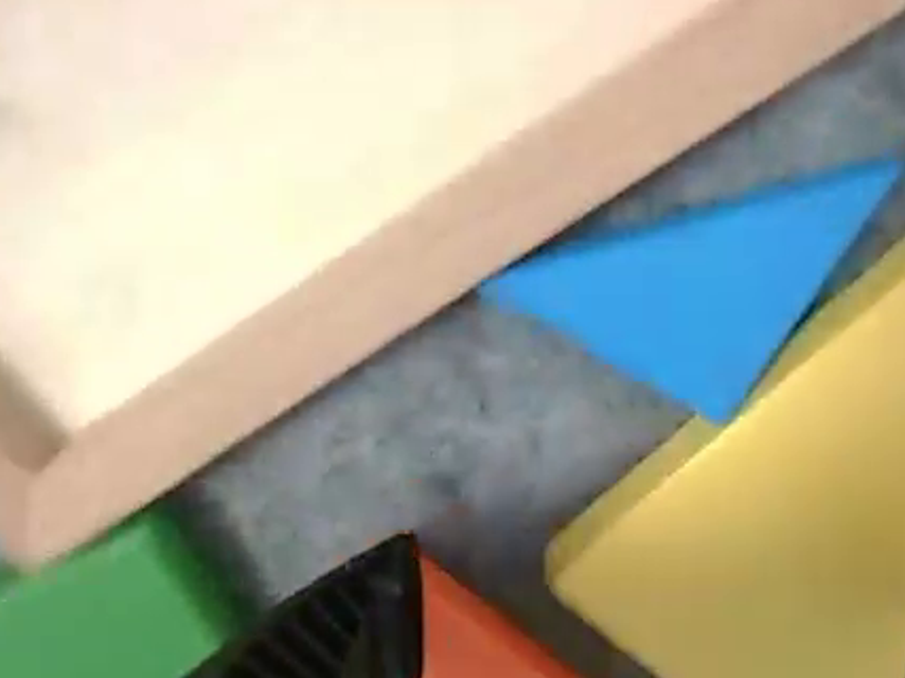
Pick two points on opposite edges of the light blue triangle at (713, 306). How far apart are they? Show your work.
Real size ≈ 2.6 cm
Opposite edges: (686, 211), (741, 401)
Size in the image = √((741 - 686)² + (401 - 211)²) = 198 px
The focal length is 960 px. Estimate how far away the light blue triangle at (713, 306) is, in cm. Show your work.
Distance from the camera = focal length · real size / size in the image = 960 · 2.6 / 198 = 12.6 cm
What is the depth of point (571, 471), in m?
0.134
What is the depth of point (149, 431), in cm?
11.7
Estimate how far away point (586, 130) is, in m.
0.105
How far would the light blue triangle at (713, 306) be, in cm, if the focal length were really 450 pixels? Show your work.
Distance from the camera = focal length · real size / size in the image = 450 · 2.6 / 198 = 5.9 cm
